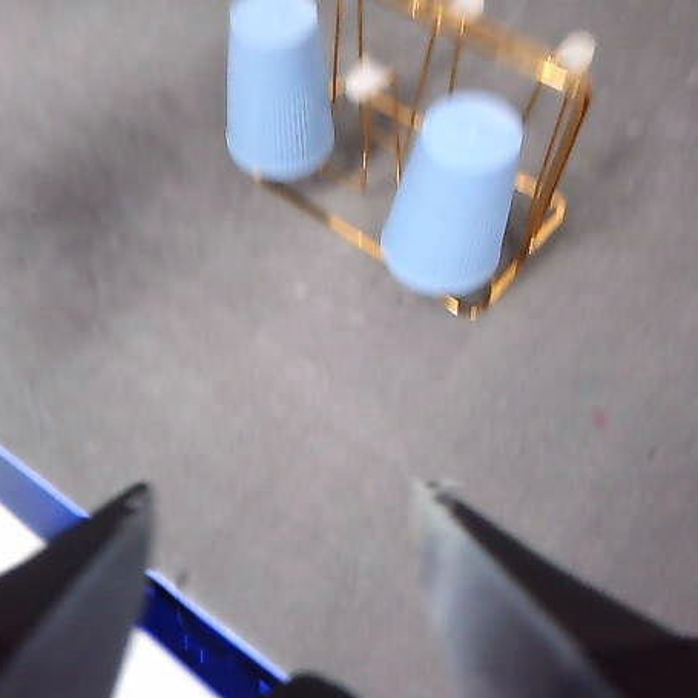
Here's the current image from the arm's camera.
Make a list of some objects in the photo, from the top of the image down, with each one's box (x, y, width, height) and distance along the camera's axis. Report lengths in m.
1. light blue cup: [227, 0, 107, 181], 0.467 m
2. light blue cup: [380, 91, 143, 205], 0.423 m

